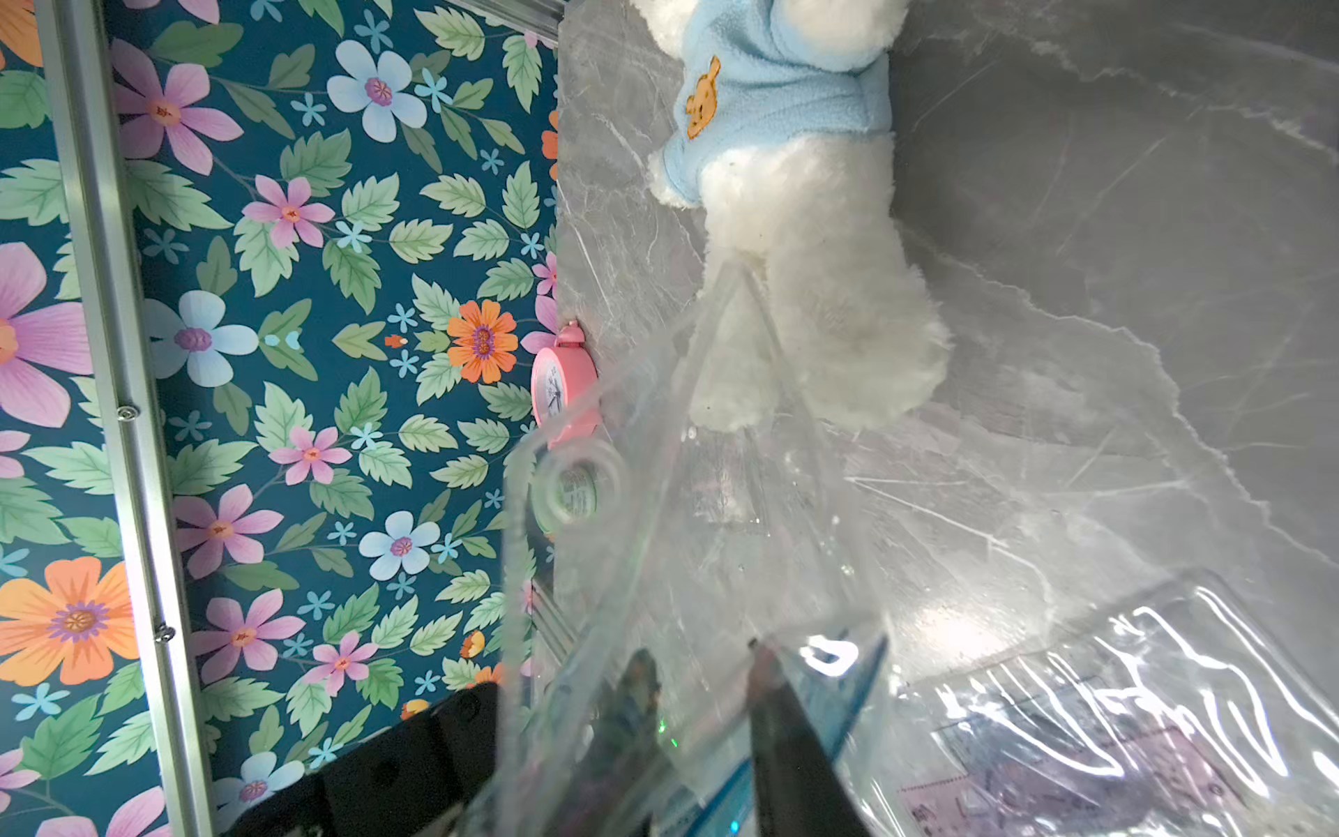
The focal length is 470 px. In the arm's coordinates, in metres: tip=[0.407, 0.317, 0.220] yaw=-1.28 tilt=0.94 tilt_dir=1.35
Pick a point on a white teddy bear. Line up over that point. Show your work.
White teddy bear: pixel (778, 152)
Where the gripper would land: (1025, 504)
Gap right in the picture ≈ -0.077 m
Gap up in the picture ≈ 0.154 m
Picture right, in the arm's axes = (cos(yaw), sin(yaw)) = (cos(-1.28), sin(-1.28)) = (0.287, -0.958)
Picture up, in the arm's axes = (-sin(yaw), cos(yaw)) = (0.958, 0.287)
Move = gap right * picture right + gap up * picture up = -0.077 * (0.287, -0.958) + 0.154 * (0.958, 0.287) = (0.125, 0.118) m
New position = tip + move = (0.407, 0.317) + (0.125, 0.118) = (0.532, 0.435) m
Distance to move = sqrt(0.125^2 + 0.118^2) = 0.172 m
Lined up to begin with (within 0.02 m)? 0.172 >= 0.02, so no
